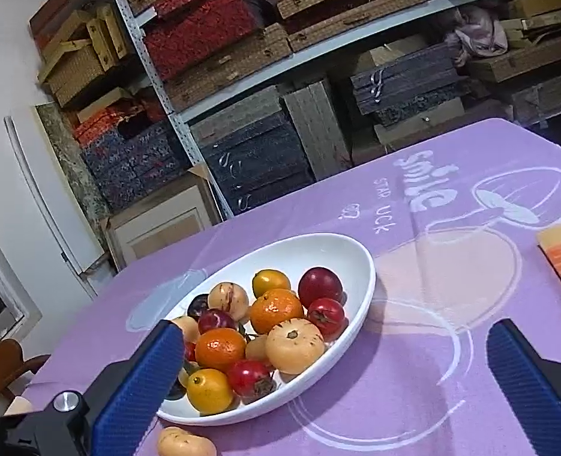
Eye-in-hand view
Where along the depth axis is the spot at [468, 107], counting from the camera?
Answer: Approximately 122.4cm.
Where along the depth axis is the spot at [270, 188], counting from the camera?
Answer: Approximately 151.8cm.
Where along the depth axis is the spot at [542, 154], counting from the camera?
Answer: Approximately 39.8cm.
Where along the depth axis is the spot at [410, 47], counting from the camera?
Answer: Approximately 126.4cm.
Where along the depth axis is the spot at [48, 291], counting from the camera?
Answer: Approximately 136.0cm.
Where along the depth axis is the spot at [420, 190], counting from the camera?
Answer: Approximately 48.0cm.
